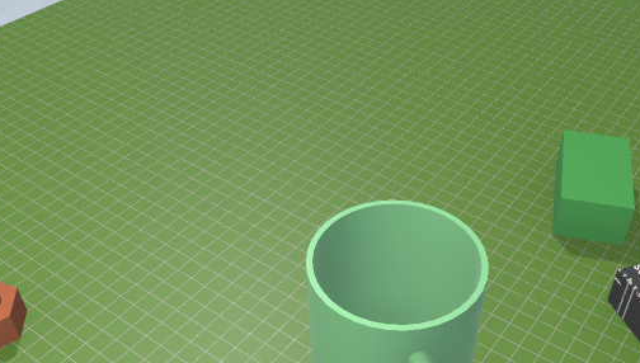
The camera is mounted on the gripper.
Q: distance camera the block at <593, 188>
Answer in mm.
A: 470 millimetres.
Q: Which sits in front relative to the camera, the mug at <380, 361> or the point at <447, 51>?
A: The mug at <380, 361>.
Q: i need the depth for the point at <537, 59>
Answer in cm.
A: 67.0 centimetres.
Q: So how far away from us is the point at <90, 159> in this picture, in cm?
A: 56.7 centimetres.
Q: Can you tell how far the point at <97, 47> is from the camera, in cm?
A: 70.6 centimetres.
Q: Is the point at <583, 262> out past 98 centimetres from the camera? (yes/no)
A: No.
